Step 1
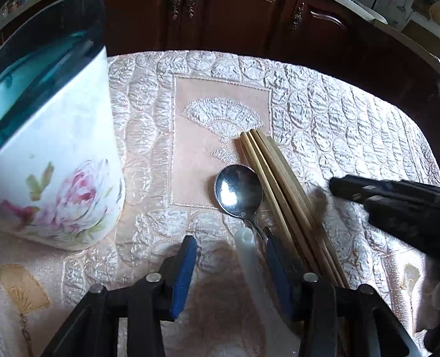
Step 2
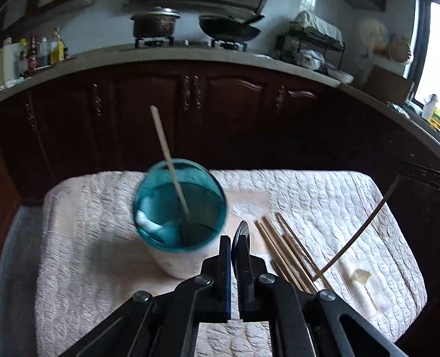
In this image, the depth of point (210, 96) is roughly 81.7 cm.
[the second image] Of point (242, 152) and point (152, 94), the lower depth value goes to point (152, 94).
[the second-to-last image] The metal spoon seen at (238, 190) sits 15.3 cm from the camera.
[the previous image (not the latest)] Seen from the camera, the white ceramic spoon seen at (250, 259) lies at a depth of 12.8 cm.
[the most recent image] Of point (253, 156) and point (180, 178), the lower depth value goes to point (180, 178).
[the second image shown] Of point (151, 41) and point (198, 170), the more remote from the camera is point (151, 41).
